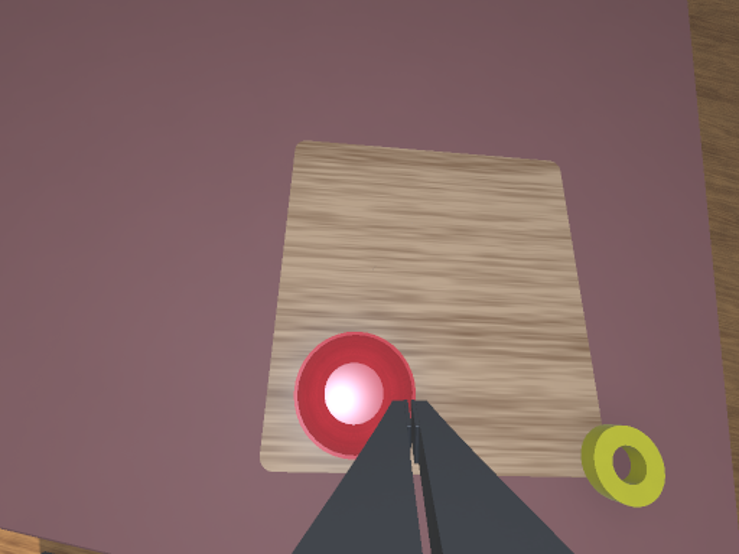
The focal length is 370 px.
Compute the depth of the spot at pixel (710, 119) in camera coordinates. around 1.582 m
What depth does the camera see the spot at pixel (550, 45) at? around 0.523 m
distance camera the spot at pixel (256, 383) around 0.343 m
